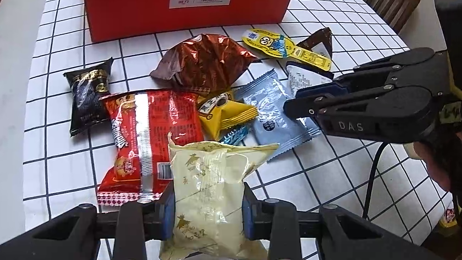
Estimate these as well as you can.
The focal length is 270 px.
### Taking depth into account, what's the distance between the yellow packet @ [278, 46] and the light blue packet @ [264, 92]? Reply in plain English.
The distance is about 98 mm.

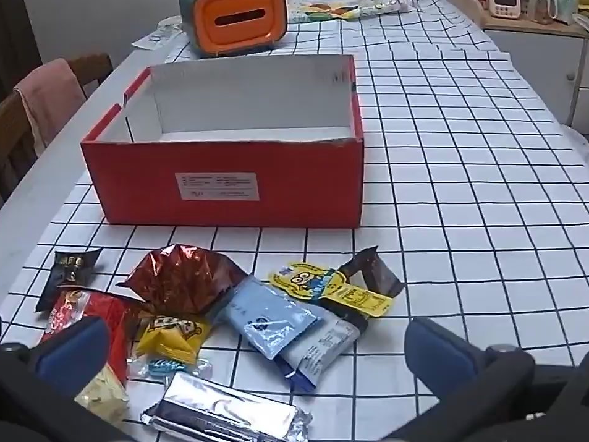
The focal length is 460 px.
### Taking depth into account, what's the distance between the yellow snack packet @ [170, 337] and the silver foil packet @ [201, 412]? Reply in plain English.
The distance is about 71 mm.

